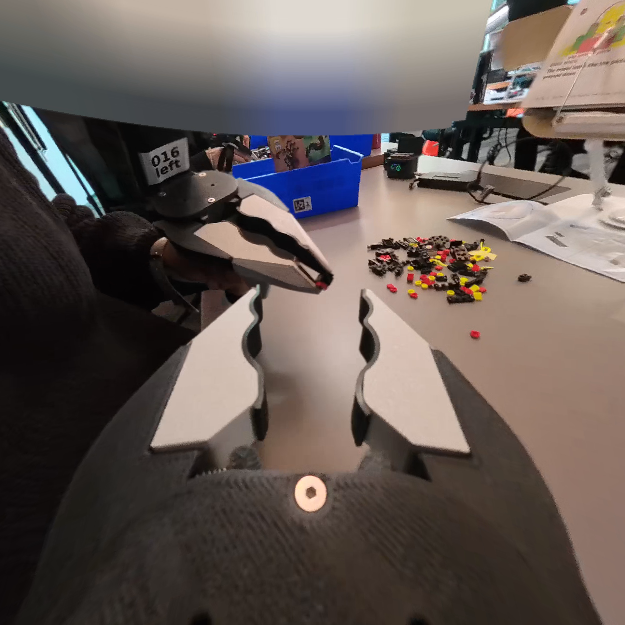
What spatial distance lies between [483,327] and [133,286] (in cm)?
40.1

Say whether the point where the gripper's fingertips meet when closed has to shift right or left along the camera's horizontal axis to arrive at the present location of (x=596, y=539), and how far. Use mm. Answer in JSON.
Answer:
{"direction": "right", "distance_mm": 157}

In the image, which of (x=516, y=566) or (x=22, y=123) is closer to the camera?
(x=516, y=566)

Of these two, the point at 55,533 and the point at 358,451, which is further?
the point at 358,451

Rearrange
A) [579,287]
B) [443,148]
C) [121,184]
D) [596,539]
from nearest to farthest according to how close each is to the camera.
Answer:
[596,539]
[579,287]
[121,184]
[443,148]

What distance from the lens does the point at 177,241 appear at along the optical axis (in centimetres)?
18.9

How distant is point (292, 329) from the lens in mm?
314

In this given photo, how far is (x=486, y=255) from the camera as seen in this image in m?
0.38

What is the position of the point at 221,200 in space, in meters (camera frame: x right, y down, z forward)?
(-0.074, -0.091, 0.212)

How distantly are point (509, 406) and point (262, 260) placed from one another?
222mm

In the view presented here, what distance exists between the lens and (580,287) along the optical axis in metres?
0.30

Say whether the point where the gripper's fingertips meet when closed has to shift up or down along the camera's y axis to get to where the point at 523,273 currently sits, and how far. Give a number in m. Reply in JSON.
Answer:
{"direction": "up", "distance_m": 0.034}

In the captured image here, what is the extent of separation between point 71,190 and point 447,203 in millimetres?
2156

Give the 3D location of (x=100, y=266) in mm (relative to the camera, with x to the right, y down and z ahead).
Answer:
(-245, -53, 303)

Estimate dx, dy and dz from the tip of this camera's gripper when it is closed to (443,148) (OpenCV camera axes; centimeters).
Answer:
(122.3, -151.7, 230.2)

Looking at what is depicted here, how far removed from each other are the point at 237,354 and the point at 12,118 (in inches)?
40.49

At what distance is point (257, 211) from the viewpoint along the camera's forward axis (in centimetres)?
20.8

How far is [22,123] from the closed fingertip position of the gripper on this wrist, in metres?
0.99

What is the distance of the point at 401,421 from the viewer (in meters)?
0.07

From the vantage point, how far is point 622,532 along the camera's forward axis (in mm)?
145

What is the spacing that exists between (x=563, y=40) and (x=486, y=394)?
495 mm

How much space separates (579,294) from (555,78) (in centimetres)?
30.9

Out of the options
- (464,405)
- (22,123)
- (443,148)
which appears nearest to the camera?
(464,405)

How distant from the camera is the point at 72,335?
16.5cm

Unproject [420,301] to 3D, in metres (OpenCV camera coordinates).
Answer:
(0.132, -0.014, 0.322)

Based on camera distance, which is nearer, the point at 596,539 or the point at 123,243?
the point at 596,539

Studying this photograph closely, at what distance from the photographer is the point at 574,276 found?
31.5 cm
